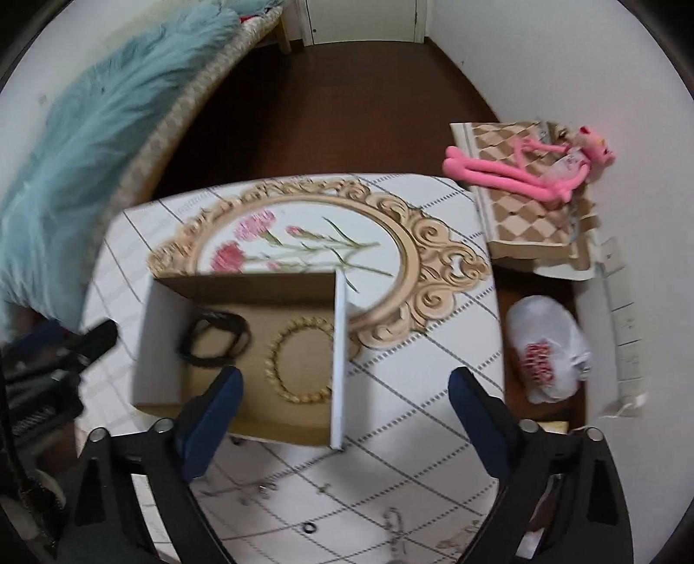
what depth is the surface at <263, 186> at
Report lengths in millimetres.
312 millimetres
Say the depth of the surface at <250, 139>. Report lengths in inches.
39.9 inches
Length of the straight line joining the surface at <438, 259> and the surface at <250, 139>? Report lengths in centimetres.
113.7 centimetres
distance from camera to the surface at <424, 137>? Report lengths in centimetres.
95.2 centimetres
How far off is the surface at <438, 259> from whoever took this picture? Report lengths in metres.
0.264 metres
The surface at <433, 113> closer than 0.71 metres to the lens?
No
